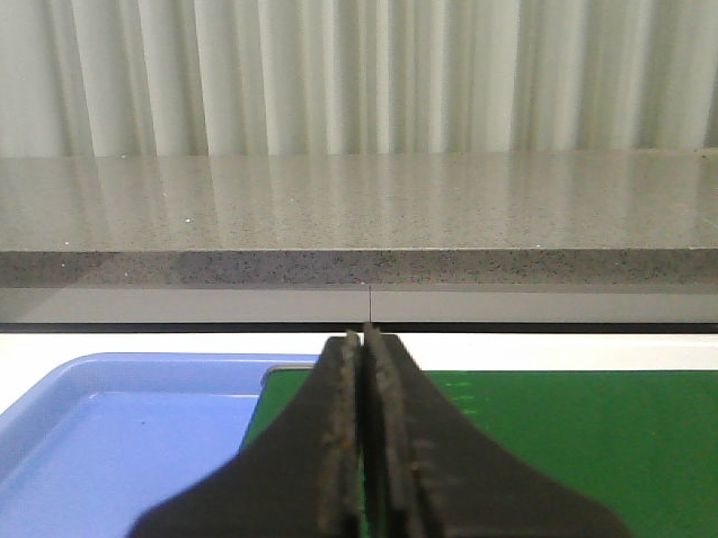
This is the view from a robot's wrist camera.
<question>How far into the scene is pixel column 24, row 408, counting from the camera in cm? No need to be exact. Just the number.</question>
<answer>43</answer>
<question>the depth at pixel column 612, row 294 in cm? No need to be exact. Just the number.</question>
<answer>57</answer>
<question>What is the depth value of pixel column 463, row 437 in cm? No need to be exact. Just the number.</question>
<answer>8</answer>
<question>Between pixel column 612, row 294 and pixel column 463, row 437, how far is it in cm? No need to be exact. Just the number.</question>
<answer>55</answer>
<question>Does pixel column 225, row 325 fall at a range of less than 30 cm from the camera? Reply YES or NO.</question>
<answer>NO</answer>
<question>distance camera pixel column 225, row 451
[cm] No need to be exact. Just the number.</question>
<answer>42</answer>
